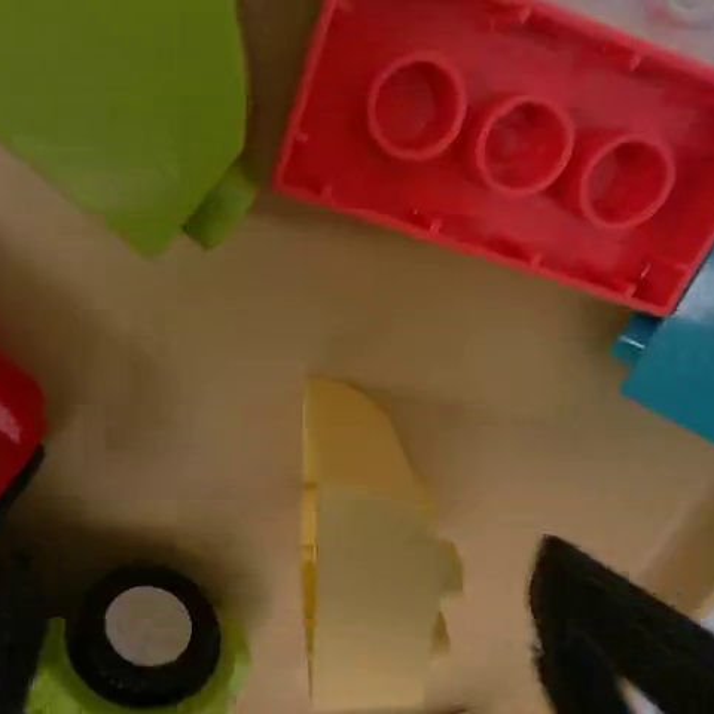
The left/right displacement of the sloped yellow block located at [369, 597] relative to the tool tip is 0.013 meters to the right.
In tool coordinates, the vertical delta from the gripper's pointing axis to the sloped yellow block located at [369, 597] is 0.001 meters down.
The sloped yellow block located at [369, 597] lies at roughly 0.092 meters from the camera.
